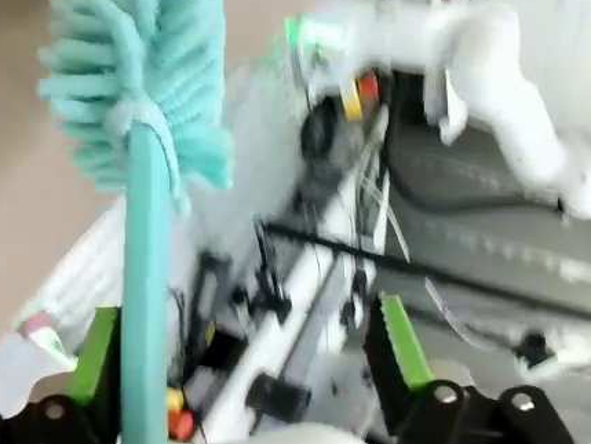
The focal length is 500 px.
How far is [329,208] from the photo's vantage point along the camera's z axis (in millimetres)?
1042

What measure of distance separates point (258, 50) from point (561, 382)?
2907 mm

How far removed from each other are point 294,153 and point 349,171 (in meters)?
0.163

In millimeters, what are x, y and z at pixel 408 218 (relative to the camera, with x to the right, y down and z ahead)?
(813, -20, 3544)

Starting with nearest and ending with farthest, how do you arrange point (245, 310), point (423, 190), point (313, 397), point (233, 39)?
1. point (233, 39)
2. point (245, 310)
3. point (313, 397)
4. point (423, 190)

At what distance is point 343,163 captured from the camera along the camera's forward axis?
3.805ft

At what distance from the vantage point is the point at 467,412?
0.101 metres

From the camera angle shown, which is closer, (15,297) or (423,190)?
(15,297)

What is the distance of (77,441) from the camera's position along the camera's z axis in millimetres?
85

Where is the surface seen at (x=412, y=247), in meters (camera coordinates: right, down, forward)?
(0.812, 0.179, 3.408)

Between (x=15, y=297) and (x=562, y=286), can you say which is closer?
(x=15, y=297)

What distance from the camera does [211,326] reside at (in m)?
0.835

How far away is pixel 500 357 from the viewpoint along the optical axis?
2.807 meters

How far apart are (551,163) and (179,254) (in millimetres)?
726

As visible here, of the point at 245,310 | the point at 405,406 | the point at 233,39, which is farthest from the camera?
the point at 245,310

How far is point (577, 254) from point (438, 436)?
12.310 feet

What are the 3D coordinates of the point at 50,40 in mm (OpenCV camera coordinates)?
(-146, -108, 261)

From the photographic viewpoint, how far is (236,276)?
2.924ft

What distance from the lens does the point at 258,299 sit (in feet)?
2.938

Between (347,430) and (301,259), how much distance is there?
39.6 centimetres

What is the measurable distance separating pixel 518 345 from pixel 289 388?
2.907ft

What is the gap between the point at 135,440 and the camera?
0.115 m

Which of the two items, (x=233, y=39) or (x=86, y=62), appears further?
(x=233, y=39)
